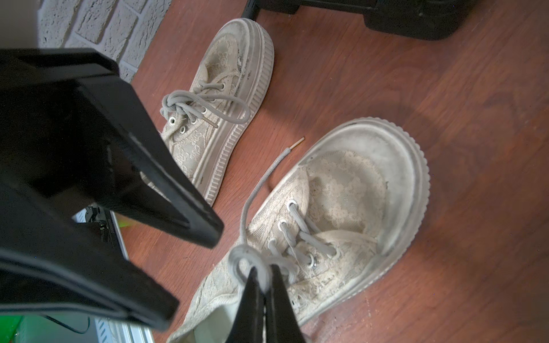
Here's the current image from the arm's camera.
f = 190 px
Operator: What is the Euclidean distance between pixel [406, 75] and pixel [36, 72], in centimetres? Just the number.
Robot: 23.0
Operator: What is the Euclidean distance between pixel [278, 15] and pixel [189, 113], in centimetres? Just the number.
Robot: 16.4
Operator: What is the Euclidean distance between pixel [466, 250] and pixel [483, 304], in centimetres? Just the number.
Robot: 3.0
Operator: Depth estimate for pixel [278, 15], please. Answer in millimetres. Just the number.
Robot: 244
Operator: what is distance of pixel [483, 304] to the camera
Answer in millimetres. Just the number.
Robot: 122
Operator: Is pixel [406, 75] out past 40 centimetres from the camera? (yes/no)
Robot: no
